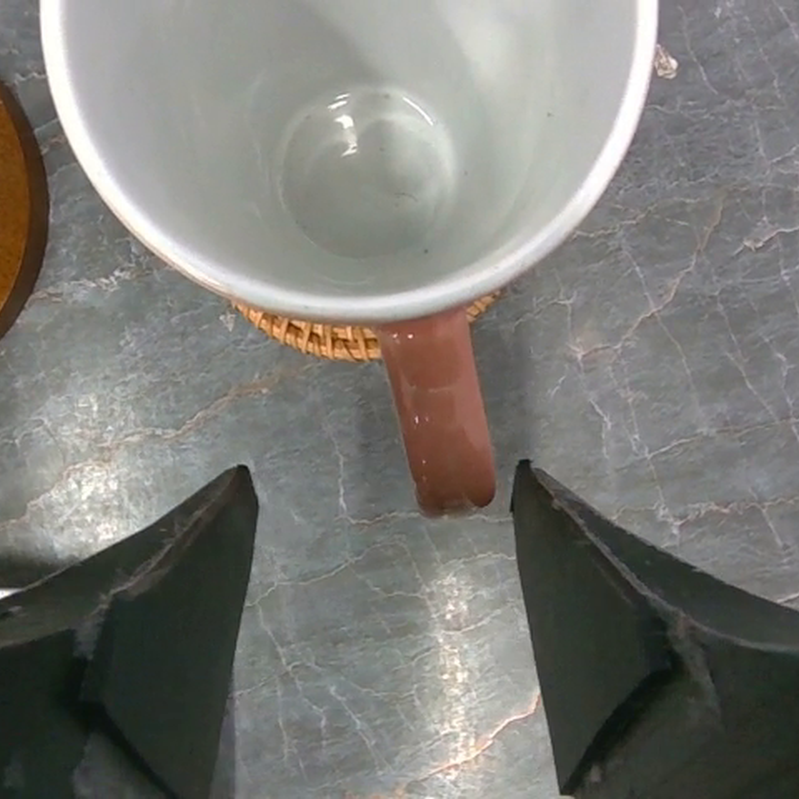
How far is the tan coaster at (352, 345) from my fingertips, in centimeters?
6.2
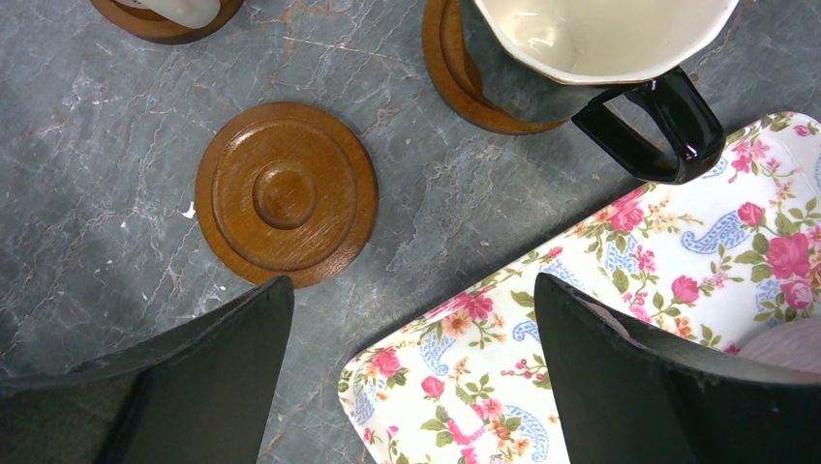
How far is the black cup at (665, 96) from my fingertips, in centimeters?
10.2
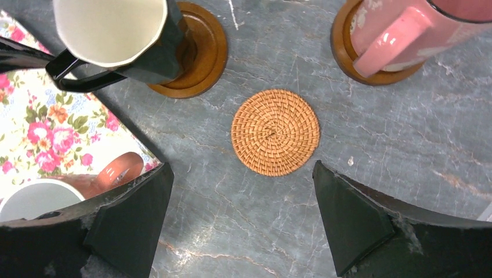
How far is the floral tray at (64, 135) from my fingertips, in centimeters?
26.2
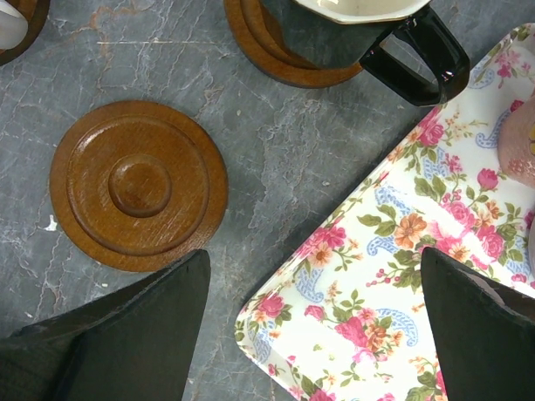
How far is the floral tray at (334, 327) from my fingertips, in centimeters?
13.5
